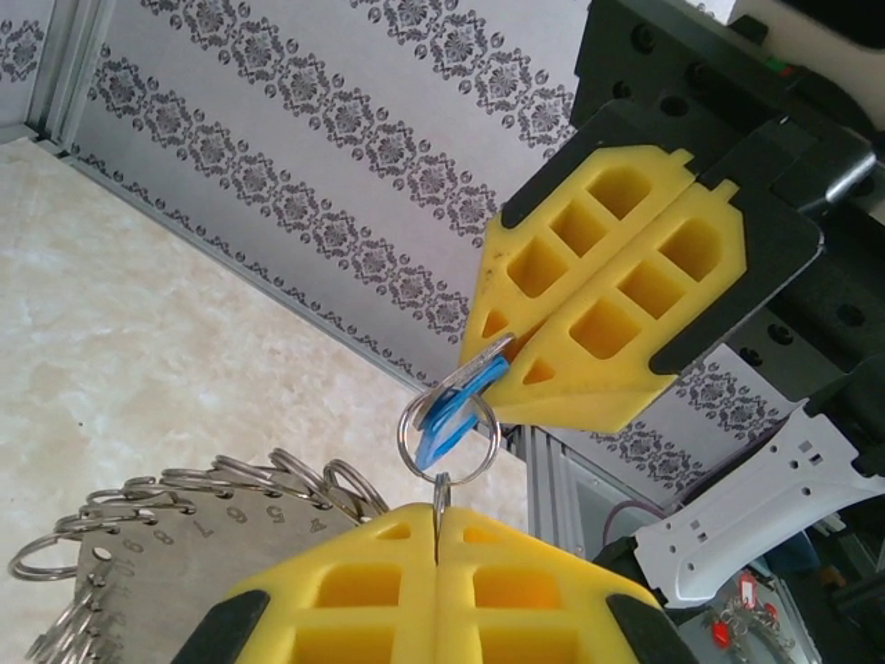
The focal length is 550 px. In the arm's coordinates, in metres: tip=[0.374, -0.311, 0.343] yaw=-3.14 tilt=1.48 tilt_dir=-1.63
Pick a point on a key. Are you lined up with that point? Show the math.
Key: at (450, 408)
Spot straight below the gripper: below the picture
Gap right in the picture: about -0.006 m
Gap up in the picture: about 0.018 m
Picture right, in the arm's axes = (cos(yaw), sin(yaw)) = (cos(-3.14), sin(-3.14)) = (-1.000, -0.002)
Picture up, in the arm's axes = (-sin(yaw), cos(yaw)) = (0.002, -1.000)
Move = gap right * picture right + gap up * picture up = -0.006 * (-1.000, -0.002) + 0.018 * (0.002, -1.000) = (0.006, -0.018) m
New position = tip + move = (0.374, -0.311) + (0.006, -0.018) = (0.380, -0.329) m
Length of the move = sqrt(0.006^2 + (-0.018)^2) = 0.019 m
Lined up (within 0.02 m)? 0.019 < 0.02, so yes
